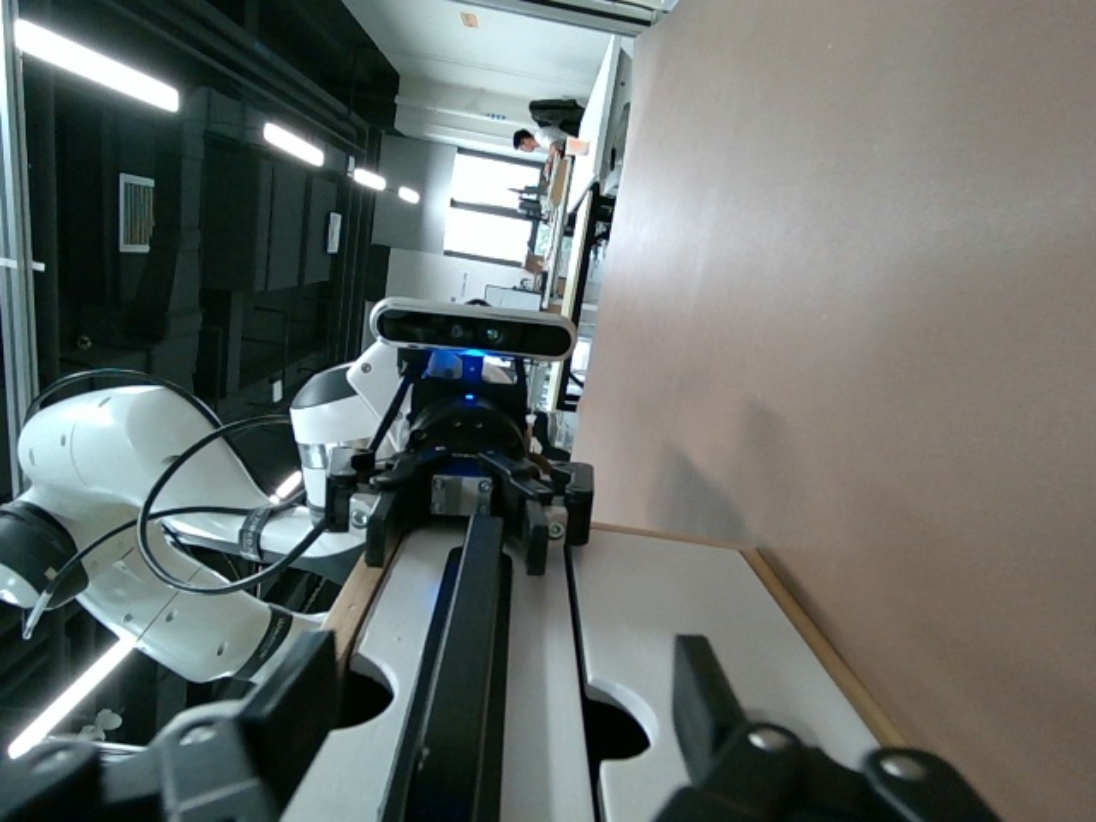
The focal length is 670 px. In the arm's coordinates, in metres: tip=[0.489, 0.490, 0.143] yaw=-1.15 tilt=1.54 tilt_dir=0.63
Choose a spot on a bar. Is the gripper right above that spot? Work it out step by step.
Bar: pixel (454, 687)
Going straight down, the gripper lands at: (1063, 725)
Error right in the image ≈ -0.008 m
Error up in the image ≈ -0.004 m
Image right, in the arm's axes = (cos(yaw), sin(yaw)) = (cos(-1.15), sin(-1.15)) = (0.408, -0.913)
Image up, in the arm's axes = (-sin(yaw), cos(yaw)) = (0.913, 0.408)
Move = error right × image right + error up × image up = -0.008 × (0.408, -0.913) + (-0.004) × (0.913, 0.408) = (-0.007, 0.006) m
Target = tip + move = (0.489, 0.490) + (-0.007, 0.006) = (0.482, 0.496) m
Distance to move = √((-0.007)² + 0.006²) = 0.009 m
Lined up (within 0.02 m)? 0.009 < 0.02, so yes
